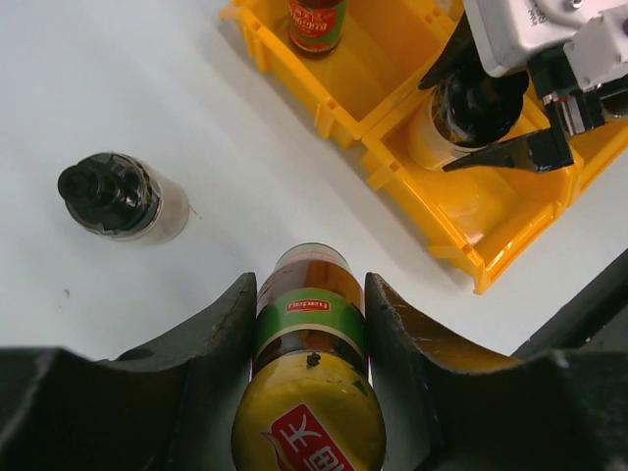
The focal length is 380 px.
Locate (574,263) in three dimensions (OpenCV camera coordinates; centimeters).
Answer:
(26.9, 3.5, 39.9)

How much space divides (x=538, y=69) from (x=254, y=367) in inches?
7.76

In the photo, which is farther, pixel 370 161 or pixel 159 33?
pixel 159 33

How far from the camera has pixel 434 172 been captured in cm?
38.9

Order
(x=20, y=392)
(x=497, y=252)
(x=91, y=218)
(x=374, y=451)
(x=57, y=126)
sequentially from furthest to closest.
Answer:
(x=57, y=126), (x=497, y=252), (x=91, y=218), (x=374, y=451), (x=20, y=392)

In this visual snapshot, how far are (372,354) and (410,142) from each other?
0.28m

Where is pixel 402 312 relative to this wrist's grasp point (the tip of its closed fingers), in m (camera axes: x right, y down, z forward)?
(0.024, 0.004, -0.047)

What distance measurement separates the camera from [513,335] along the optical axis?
388 mm

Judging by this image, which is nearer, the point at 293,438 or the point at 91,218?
the point at 293,438

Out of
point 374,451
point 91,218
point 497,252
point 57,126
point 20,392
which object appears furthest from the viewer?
point 57,126

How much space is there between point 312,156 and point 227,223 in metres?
0.11

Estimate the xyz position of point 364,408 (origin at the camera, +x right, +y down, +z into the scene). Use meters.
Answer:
(0.011, 0.041, 0.087)

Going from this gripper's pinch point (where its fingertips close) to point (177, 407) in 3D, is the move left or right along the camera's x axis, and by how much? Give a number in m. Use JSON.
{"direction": "left", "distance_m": 0.020}

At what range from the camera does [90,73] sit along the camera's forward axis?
372 millimetres

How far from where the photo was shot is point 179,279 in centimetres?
36.5

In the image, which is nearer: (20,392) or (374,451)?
(20,392)

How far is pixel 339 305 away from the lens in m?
0.12

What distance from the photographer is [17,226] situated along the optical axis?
1.167 feet

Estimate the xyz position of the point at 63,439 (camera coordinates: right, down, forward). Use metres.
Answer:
(-0.026, 0.021, 0.038)

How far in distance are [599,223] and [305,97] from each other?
0.33 metres

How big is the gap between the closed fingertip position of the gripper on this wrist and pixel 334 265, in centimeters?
1.0

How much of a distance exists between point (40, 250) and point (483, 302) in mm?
433

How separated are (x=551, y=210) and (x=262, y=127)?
0.28 m

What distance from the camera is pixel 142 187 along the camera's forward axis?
26.3 centimetres

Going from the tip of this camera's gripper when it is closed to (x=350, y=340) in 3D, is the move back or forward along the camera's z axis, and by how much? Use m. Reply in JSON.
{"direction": "back", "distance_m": 0.039}

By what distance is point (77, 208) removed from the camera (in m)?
0.25

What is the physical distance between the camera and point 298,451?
86mm
